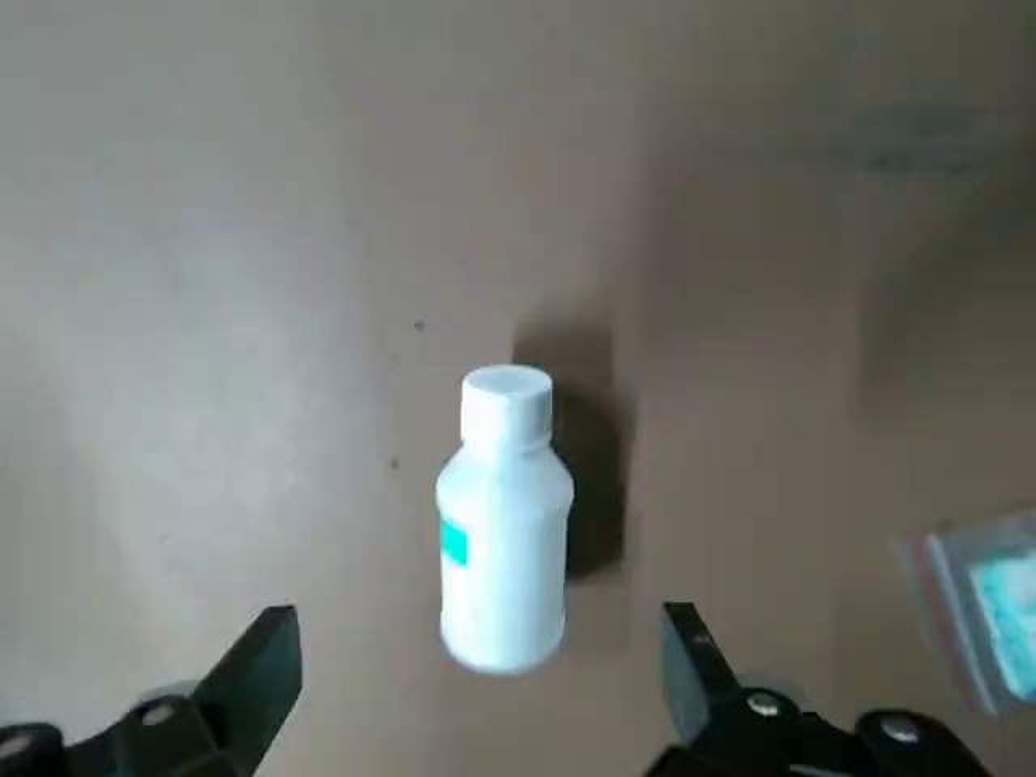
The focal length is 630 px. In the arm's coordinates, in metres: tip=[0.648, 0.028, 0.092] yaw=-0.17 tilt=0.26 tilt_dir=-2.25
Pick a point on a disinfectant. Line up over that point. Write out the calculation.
Disinfectant: at (505, 559)
Spot straight below the gripper: (510, 521)
Gap right in the picture ≈ -0.002 m
Gap up in the picture ≈ -0.013 m
Picture right, in the arm's axes = (cos(yaw), sin(yaw)) = (cos(-0.17), sin(-0.17)) = (0.986, -0.169)
Picture up, in the arm's axes = (-sin(yaw), cos(yaw)) = (0.169, 0.986)
Move = gap right × picture right + gap up × picture up = -0.002 × (0.986, -0.169) + (-0.013) × (0.169, 0.986) = (-0.004, -0.012) m
New position = tip + move = (0.648, 0.028) + (-0.004, -0.012) = (0.644, 0.016) m
Length of the move = √((-0.004)² + (-0.012)²) = 0.013 m
Lined up to begin with (within 0.02 m)? 0.013 < 0.02, so yes
